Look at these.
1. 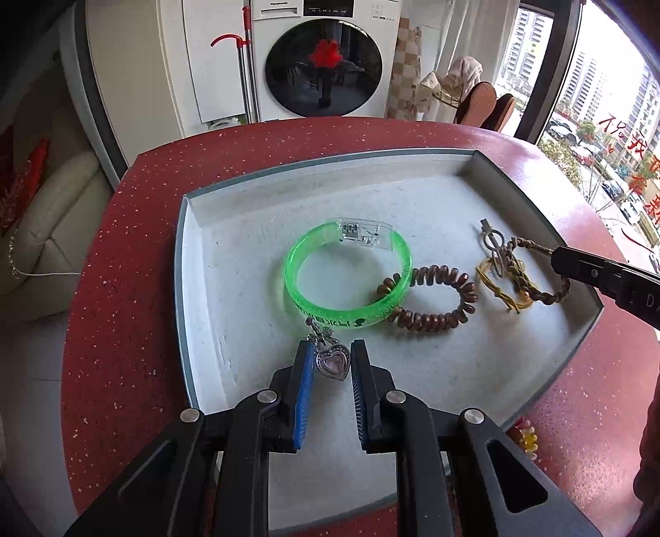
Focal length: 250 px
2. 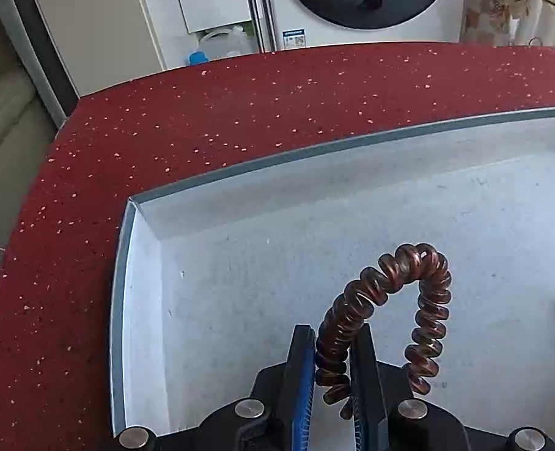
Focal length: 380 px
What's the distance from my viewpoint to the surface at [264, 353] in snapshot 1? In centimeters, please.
13.7

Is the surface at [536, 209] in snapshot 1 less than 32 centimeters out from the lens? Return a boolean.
true

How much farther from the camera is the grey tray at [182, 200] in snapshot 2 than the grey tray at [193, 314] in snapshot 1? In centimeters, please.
5.1

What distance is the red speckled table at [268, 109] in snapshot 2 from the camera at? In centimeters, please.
26.4

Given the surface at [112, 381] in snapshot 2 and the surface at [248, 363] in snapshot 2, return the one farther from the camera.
surface at [248, 363] in snapshot 2

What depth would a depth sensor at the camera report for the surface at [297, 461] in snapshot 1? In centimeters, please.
10.7

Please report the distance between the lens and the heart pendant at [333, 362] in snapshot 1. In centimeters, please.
12.8

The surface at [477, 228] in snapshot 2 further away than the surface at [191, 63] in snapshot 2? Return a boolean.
false

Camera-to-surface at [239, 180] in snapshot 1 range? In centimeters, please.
16.8

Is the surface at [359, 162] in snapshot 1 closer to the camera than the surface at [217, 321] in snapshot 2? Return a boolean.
false

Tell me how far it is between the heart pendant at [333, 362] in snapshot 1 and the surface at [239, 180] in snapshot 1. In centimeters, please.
14.1

